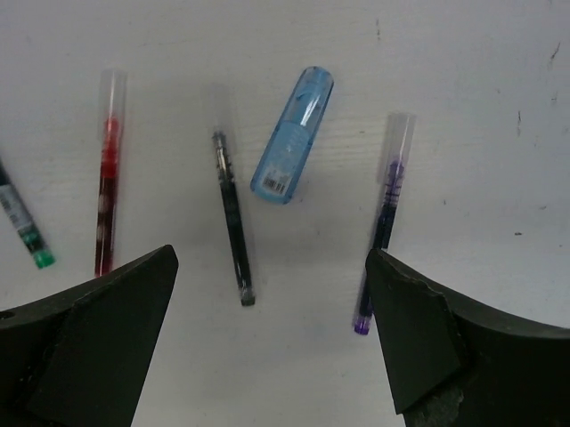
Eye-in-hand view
<question>How far off is pixel <312, 201> from whoever took this picture? Report lengths in cm. Leave out the unit.</question>
<answer>22.2</answer>
<question>Can you tell if the green pen at pixel <22, 223> is more than 54 centimetres away from the camera?</question>
<answer>No.</answer>
<question>Estimate depth: pixel <441, 84>. Report lengths in cm. Leave out the unit.</question>
<answer>21.1</answer>
<question>Compare the depth of the purple pen at pixel <383, 223> and pixel <419, 353>; which is closer to the camera?</question>
<answer>pixel <419, 353></answer>
<question>Tell me the distance between pixel <205, 383> and the black pen at pixel <233, 218>. Report lengths in cm. Leave out the unit.</question>
<answer>11.9</answer>
<question>Depth of pixel <101, 27> from the viewer? Report lengths in cm. Leave out the unit.</question>
<answer>21.4</answer>
<question>I'd like the distance from the camera to the red pen at pixel <108, 187>. Report lengths in cm. Leave out the unit.</question>
<answer>21.9</answer>
